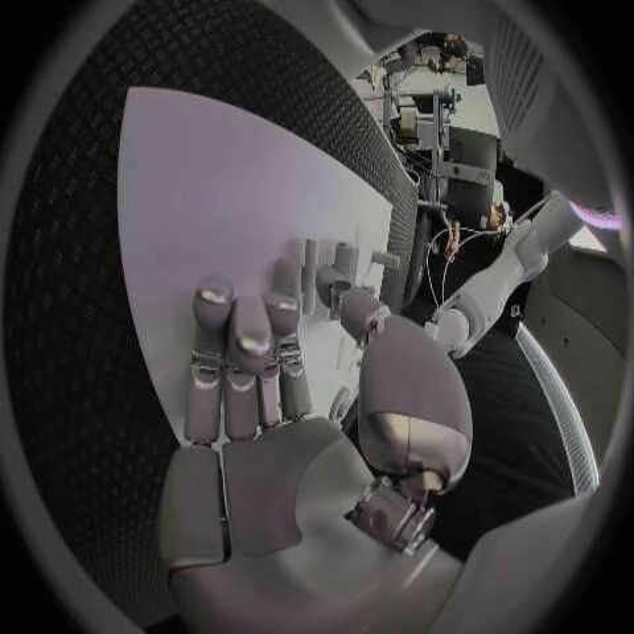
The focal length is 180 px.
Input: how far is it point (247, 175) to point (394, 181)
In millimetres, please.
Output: 340 mm.
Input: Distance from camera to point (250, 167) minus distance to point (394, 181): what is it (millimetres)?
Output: -216 mm.
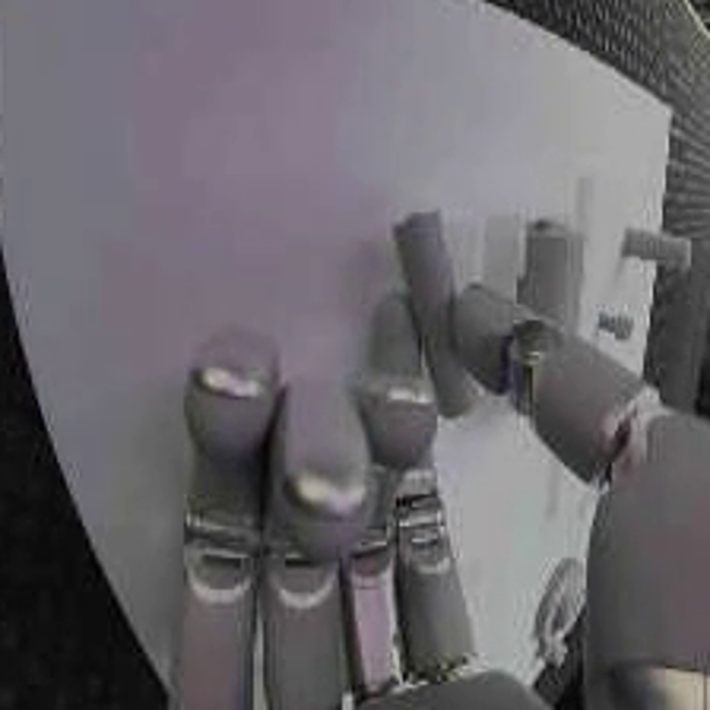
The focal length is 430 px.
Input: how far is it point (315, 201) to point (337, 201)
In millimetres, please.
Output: 7 mm.
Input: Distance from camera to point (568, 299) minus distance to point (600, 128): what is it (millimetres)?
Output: -47 mm.
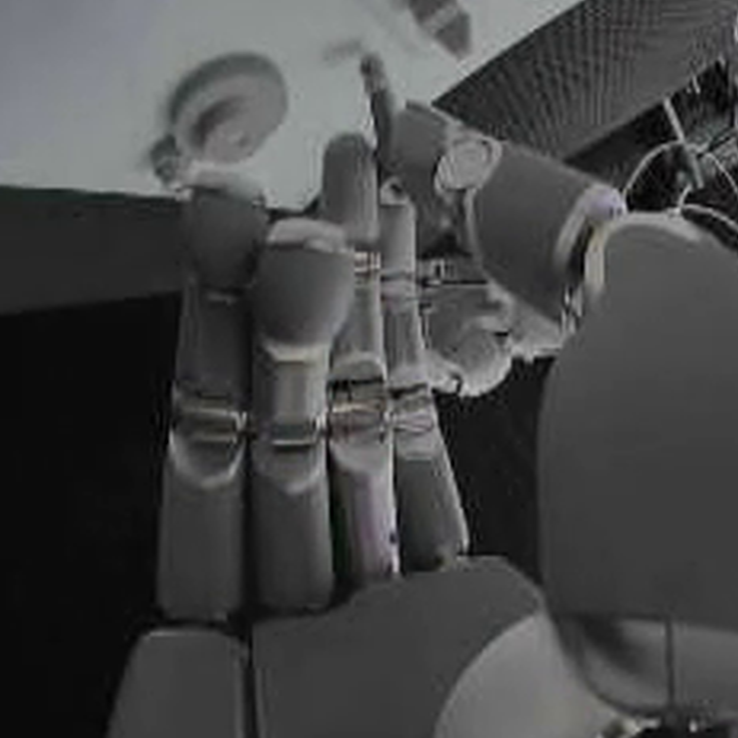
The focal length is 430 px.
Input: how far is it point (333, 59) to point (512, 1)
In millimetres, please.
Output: 113 mm.
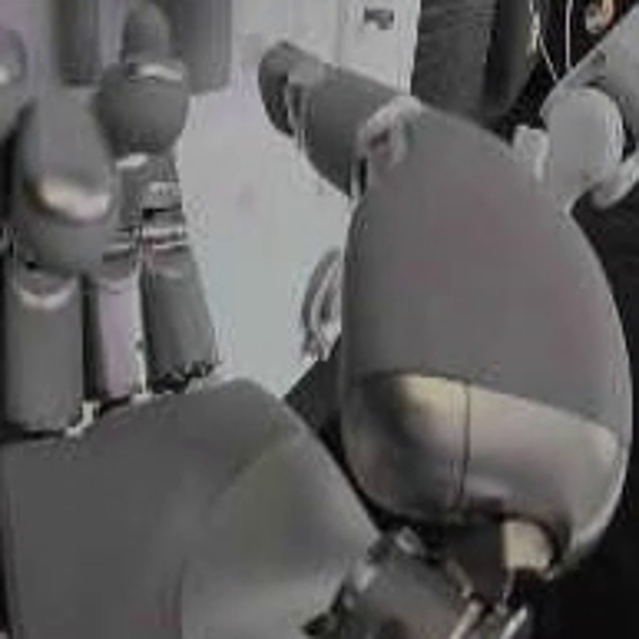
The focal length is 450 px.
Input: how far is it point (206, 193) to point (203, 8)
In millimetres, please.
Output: 92 mm.
